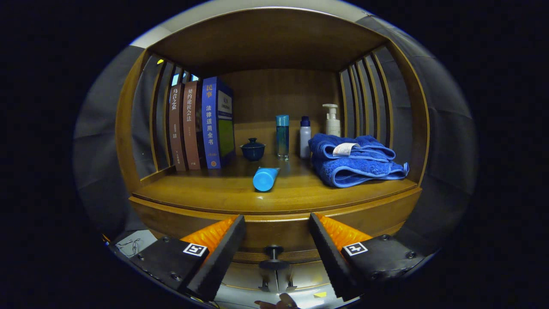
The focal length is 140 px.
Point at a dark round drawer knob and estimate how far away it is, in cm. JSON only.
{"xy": [273, 253], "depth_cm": 13.4}
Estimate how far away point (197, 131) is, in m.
0.299
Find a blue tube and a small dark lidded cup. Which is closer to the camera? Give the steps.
Blue tube: at (265, 178), depth ≈ 19.4 cm
Small dark lidded cup: at (253, 149), depth ≈ 35.7 cm
Comparison: 19.4 < 35.7
Answer: blue tube
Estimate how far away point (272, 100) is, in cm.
43.6
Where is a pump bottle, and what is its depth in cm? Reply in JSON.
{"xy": [332, 120], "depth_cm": 37.0}
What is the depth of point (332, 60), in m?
0.313
